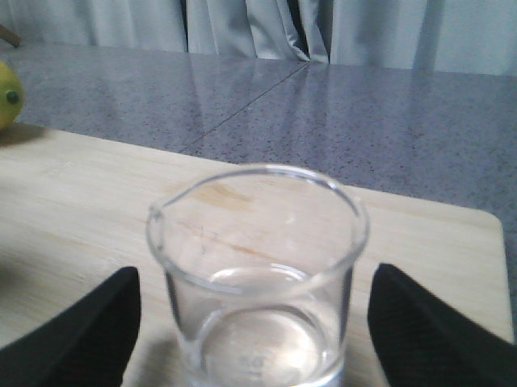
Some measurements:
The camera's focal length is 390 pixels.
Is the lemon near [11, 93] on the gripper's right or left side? Left.
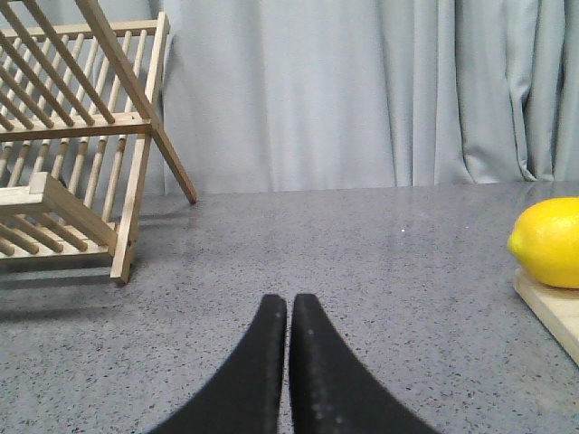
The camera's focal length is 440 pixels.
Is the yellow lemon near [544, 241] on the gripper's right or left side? Right.
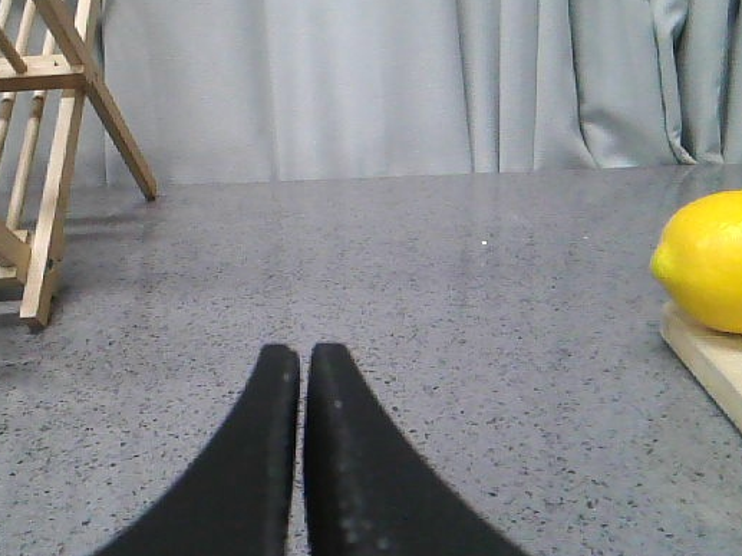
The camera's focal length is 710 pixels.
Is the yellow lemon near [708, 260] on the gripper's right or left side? Right.
